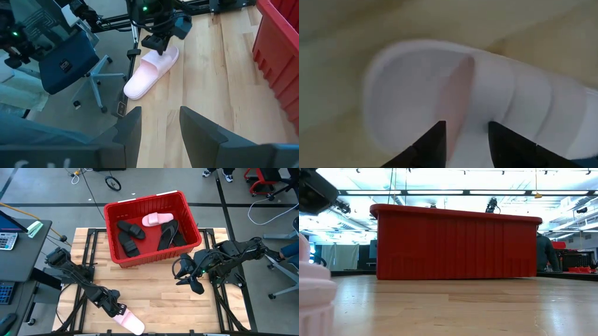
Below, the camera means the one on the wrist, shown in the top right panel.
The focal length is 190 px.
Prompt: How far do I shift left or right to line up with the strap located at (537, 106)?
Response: Right by 4.7 centimetres.

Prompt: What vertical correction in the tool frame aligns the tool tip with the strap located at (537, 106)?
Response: Up by 0.8 centimetres.

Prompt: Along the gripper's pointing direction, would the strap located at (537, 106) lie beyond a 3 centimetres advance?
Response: No.

